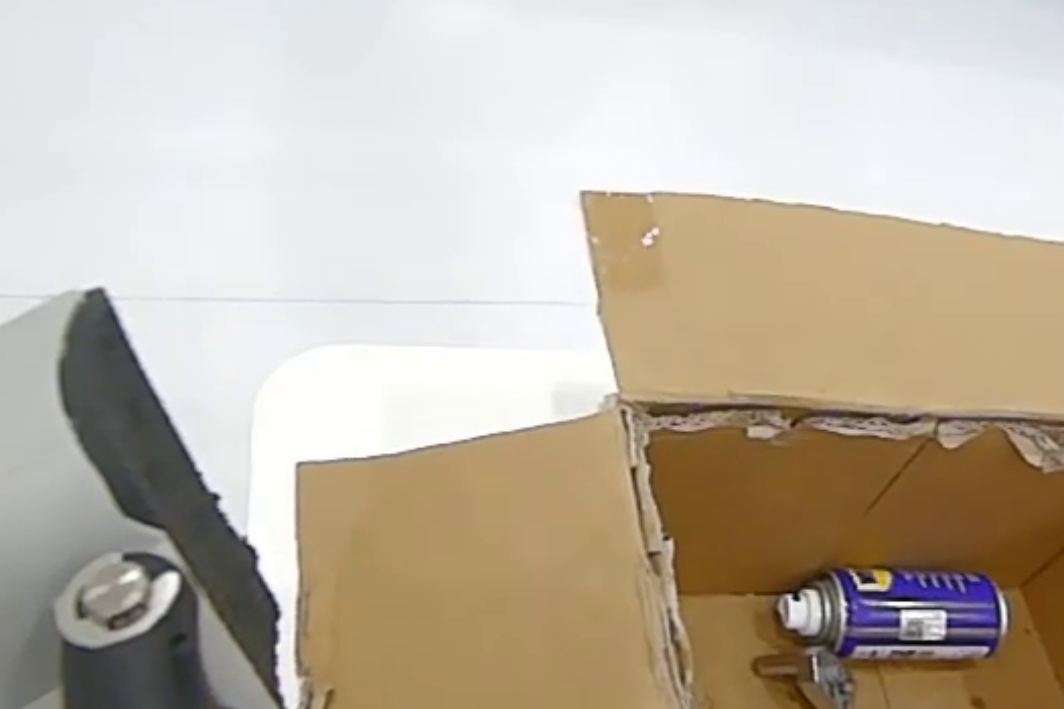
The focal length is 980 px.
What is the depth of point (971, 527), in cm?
49.6
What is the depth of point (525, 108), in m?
1.906
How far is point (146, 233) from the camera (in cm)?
141.2
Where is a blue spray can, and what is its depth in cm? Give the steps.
Position in the image: (902, 612)
Endpoints: (775, 613), (1010, 617)
Apparent size = √((1010 - 775)² + (617 - 613)²) = 235 px
Physical size ≈ 12.3 cm
Depth = focal length · physical size / apparent size = 980 · 12.3 / 235 = 51.3 cm
